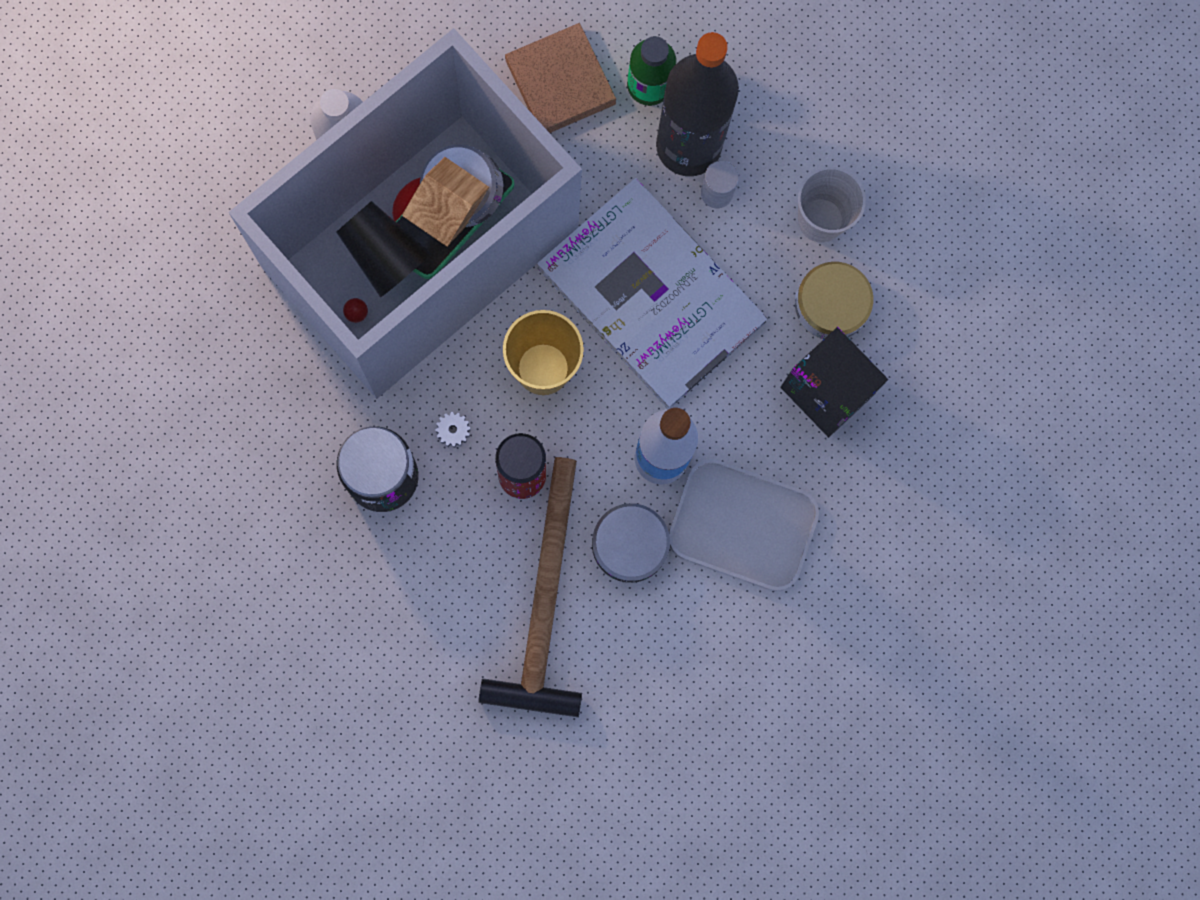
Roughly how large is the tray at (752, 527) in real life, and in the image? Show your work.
True size ≈ 15.1 cm
Endpoints: (679, 502), (807, 547)
Size in the image = √((807 − 679)² + (547 − 502)²) = 136 px
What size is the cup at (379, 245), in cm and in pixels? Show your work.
True size ≈ 8.2 cm
Endpoints: (353, 216), (406, 276)
Size in the image = √((406 − 353)² + (276 − 216)²) = 80 px
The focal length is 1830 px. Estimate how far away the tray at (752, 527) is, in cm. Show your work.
Depth = focal length × true size / size in the image = 1830 × 15.1 / 136 = 203.2 cm
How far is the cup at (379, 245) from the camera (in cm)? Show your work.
Depth = focal length × true size / size in the image = 1830 × 8.2 / 80 = 187.6 cm
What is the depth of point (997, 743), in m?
2.00
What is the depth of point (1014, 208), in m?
2.10
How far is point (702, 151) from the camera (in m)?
2.01
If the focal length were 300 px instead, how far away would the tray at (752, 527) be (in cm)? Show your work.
Depth = focal length × true size / size in the image = 300 × 15.1 / 136 = 33.3 cm
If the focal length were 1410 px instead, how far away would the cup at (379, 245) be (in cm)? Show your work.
Depth = focal length × true size / size in the image = 1410 × 8.2 / 80 = 144.5 cm
